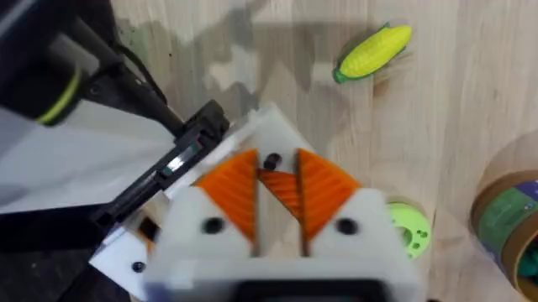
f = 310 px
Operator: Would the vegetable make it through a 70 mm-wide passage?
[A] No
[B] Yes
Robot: [B] Yes
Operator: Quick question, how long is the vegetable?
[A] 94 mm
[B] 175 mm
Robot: [A] 94 mm
